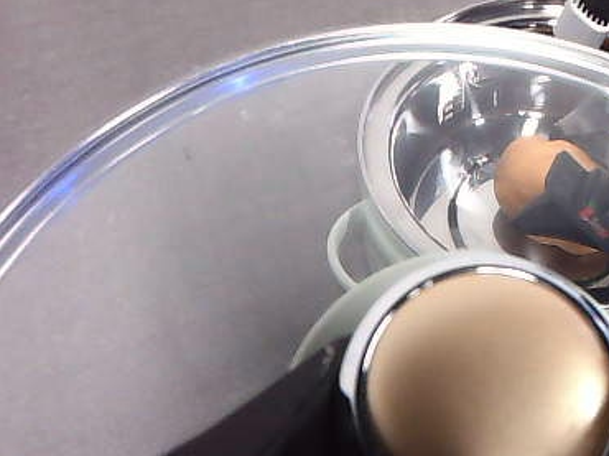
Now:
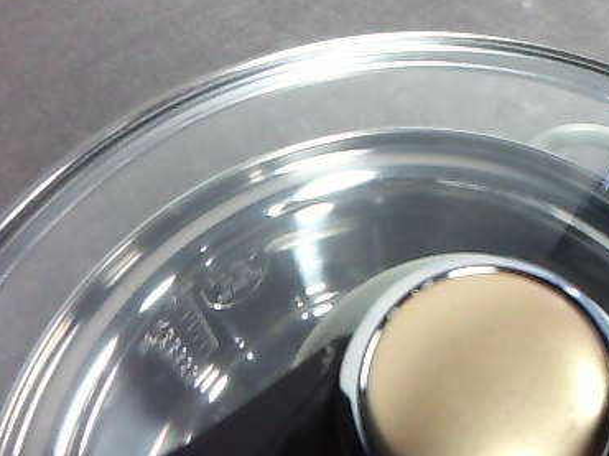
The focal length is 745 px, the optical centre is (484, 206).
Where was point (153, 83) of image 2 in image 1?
out of view
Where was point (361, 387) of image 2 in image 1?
moved
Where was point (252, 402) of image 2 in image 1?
on the gripper
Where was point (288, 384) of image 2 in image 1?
on the gripper
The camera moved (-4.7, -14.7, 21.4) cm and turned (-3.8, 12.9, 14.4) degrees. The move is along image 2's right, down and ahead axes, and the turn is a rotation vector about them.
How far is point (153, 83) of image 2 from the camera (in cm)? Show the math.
Same point in image 1: out of view, so can't triangulate
Estimated depth ~ 46.3 cm
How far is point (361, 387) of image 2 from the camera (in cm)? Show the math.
Same point in image 1: it moved, so can't triangulate
Estimated depth ~ 10.7 cm
